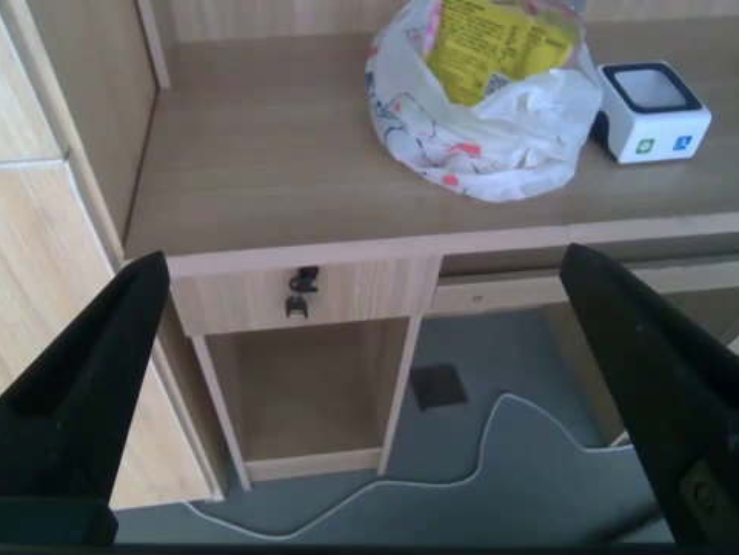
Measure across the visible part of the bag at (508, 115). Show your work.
Actual span ≈ 24.7 cm
Endpoints: (367, 70), (585, 140)
Apparent span = √((585 - 367)² + (140 - 70)²) = 229 px
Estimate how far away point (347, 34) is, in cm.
76.0
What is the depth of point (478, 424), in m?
1.111
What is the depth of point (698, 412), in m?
0.083
